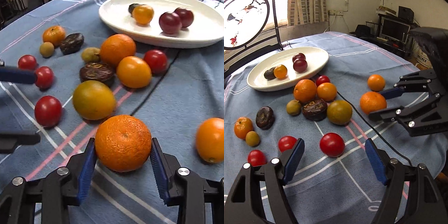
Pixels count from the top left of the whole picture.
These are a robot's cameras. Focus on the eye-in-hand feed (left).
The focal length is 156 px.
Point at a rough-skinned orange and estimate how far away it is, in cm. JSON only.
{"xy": [123, 143], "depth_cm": 10.2}
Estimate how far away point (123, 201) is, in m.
0.10
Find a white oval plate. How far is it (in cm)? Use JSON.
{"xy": [211, 31], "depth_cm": 23.9}
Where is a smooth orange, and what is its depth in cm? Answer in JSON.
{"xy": [214, 140], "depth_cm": 10.4}
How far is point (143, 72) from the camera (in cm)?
16.0
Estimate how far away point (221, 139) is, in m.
0.10
